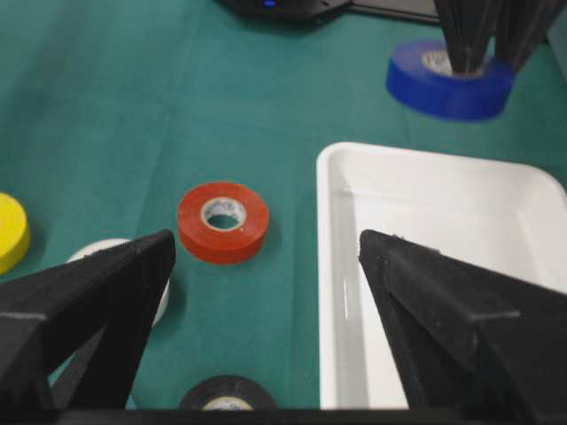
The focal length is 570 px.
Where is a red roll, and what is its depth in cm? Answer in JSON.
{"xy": [211, 243], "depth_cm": 43.4}
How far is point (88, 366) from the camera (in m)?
0.120
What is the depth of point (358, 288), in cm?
44.7
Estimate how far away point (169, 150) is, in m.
0.521
